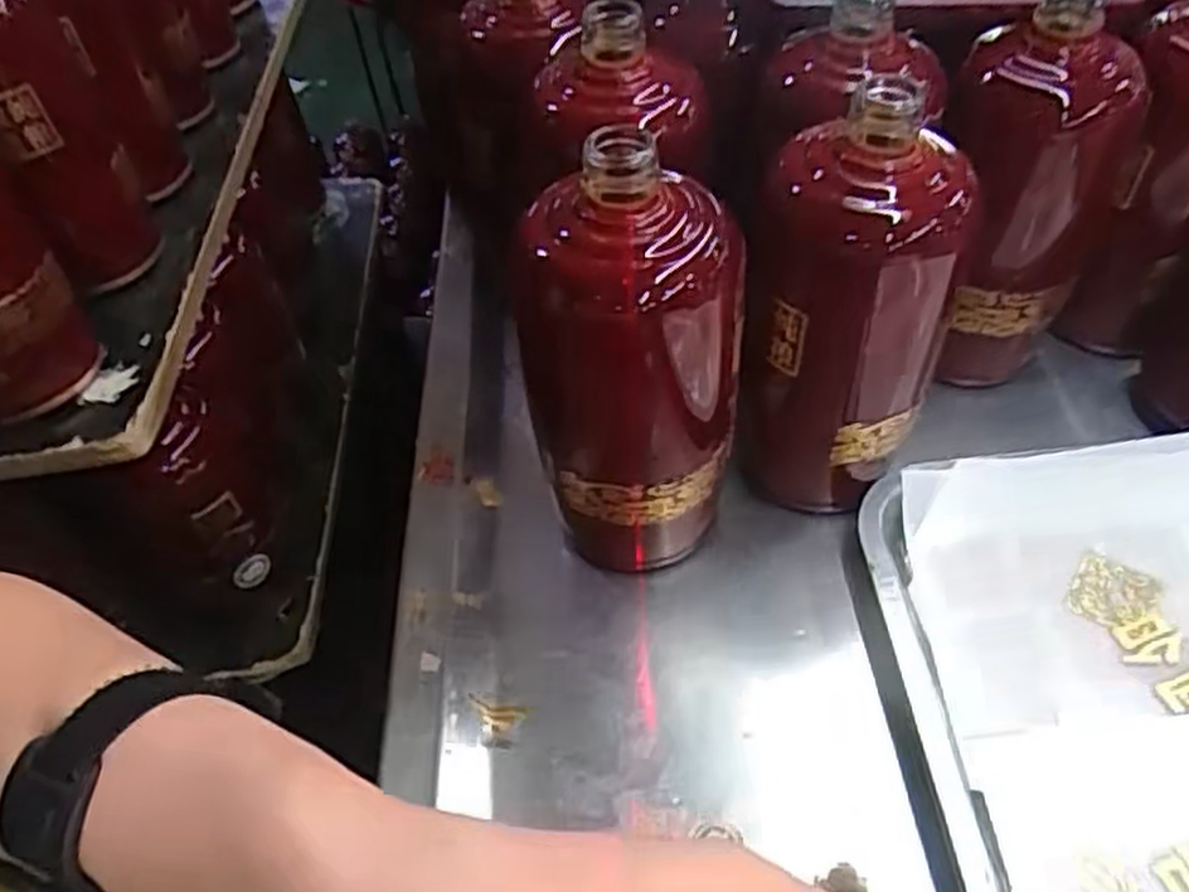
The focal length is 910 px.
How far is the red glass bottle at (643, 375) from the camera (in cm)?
36.2
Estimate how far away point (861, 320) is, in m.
0.348
